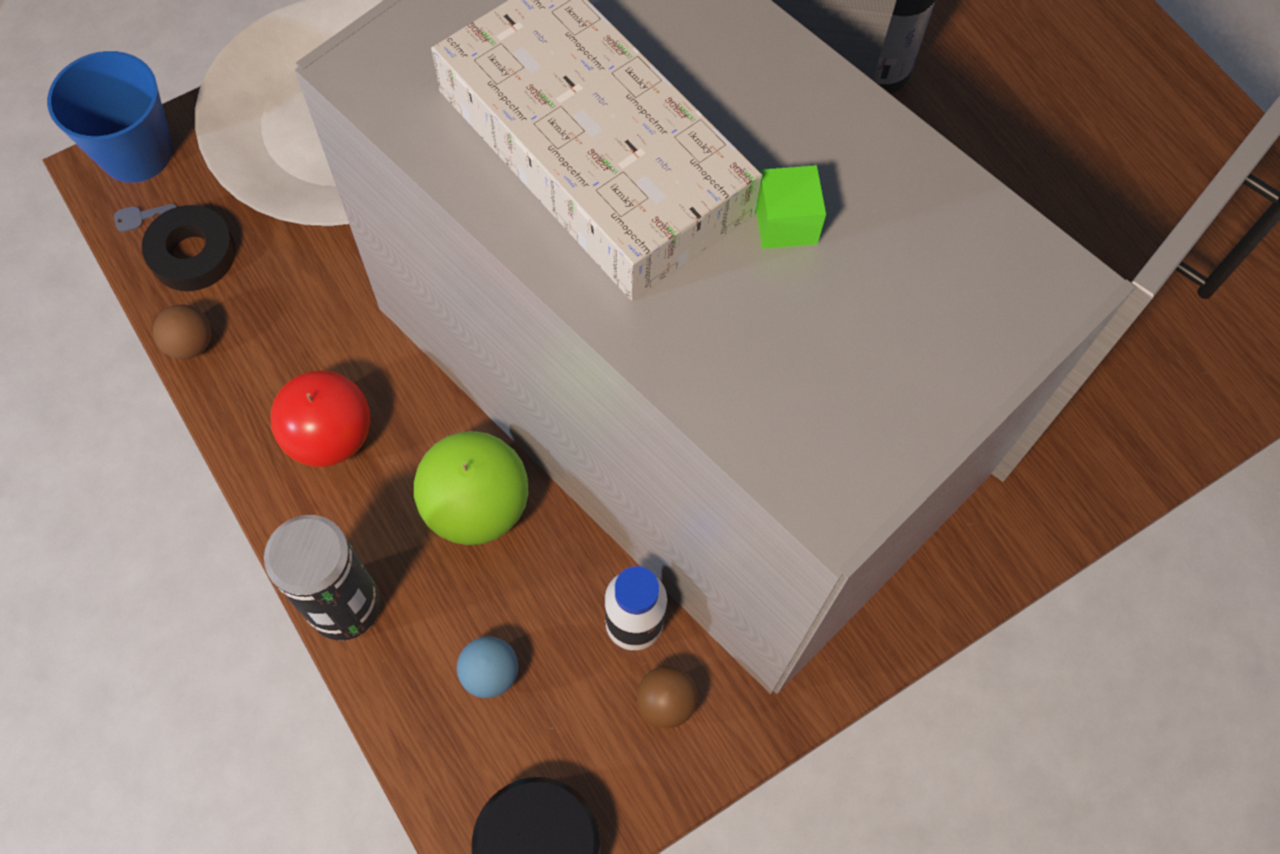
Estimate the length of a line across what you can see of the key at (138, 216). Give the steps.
Real span ~ 4.4 cm
Opposite edges: (115, 223), (168, 209)
Apparent span = sqrt((168 - 115)**2 + (223 - 209)**2) = 55 px
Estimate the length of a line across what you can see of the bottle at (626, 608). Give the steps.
Real span ~ 4.1 cm
Opposite edges: (605, 608), (665, 608)
Apparent span = 665 - 605 = 60 px
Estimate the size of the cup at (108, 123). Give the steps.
Real span ~ 8.5 cm
Opposite edges: (82, 149), (155, 77)
Apparent span = sqrt((155 - 82)**2 + (149 - 77)**2) = 103 px
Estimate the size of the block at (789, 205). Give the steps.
Real span ~ 4.2 cm
Opposite edges: (787, 168), (793, 245)
Apparent span = sqrt((793 - 787)**2 + (245 - 168)**2) = 77 px
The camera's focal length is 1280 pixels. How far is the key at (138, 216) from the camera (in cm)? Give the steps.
Depth = focal length * real span / apparent span = 1280 * 4.4 / 55 = 102.4 cm
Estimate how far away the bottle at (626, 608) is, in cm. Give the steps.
Depth = focal length * real span / apparent span = 1280 * 4.1 / 60 = 87.5 cm
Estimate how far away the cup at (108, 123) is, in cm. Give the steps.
Depth = focal length * real span / apparent span = 1280 * 8.5 / 103 = 105.6 cm
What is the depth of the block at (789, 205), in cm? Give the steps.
Depth = focal length * real span / apparent span = 1280 * 4.2 / 77 = 69.8 cm
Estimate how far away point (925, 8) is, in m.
1.028
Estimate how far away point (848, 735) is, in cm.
165.1
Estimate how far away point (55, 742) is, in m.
1.628
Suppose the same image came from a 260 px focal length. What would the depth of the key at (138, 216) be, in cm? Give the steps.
Depth = focal length * real span / apparent span = 260 * 4.4 / 55 = 20.8 cm
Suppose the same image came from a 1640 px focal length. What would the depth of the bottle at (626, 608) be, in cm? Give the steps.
Depth = focal length * real span / apparent span = 1640 * 4.1 / 60 = 112.1 cm
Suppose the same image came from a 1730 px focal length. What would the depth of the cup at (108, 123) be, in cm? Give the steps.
Depth = focal length * real span / apparent span = 1730 * 8.5 / 103 = 142.8 cm
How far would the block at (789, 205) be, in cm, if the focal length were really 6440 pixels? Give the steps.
Depth = focal length * real span / apparent span = 6440 * 4.2 / 77 = 351.3 cm
